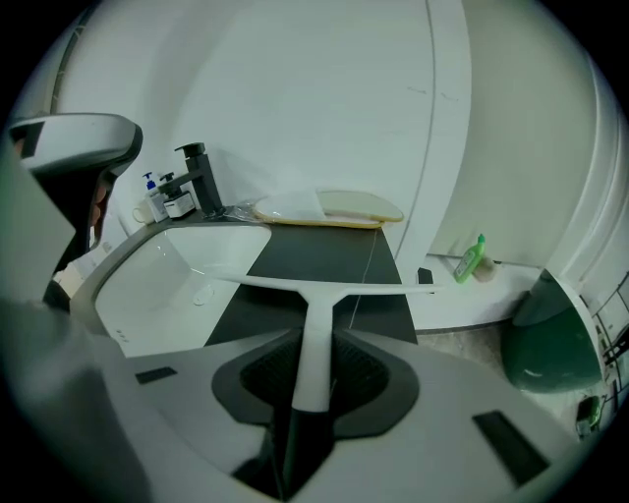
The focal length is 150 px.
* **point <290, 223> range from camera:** 26 centimeters
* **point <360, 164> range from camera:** 29 centimeters
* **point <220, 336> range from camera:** 13 centimeters
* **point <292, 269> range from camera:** 19 centimeters
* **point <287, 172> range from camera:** 32 centimeters
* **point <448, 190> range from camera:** 27 centimeters
